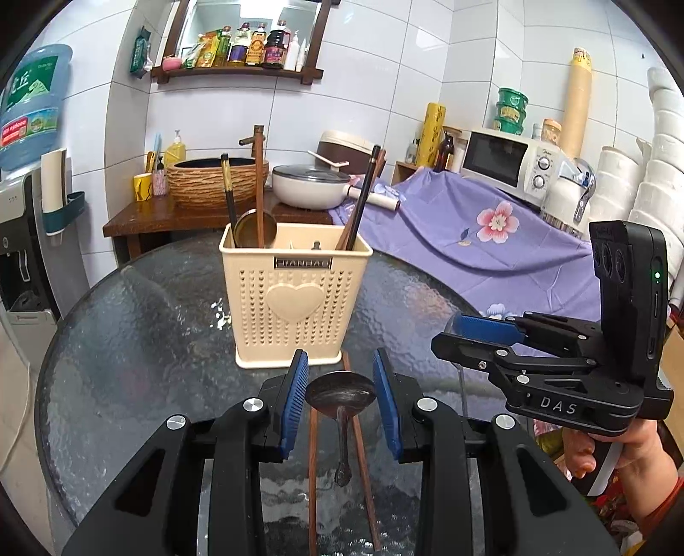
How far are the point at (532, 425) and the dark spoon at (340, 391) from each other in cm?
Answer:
Approx. 33.1 cm.
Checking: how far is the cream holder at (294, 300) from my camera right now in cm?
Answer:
Approx. 25.2 cm.
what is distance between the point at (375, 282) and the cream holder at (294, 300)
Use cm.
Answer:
Approx. 29.6 cm.
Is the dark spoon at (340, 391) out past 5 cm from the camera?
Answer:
Yes.
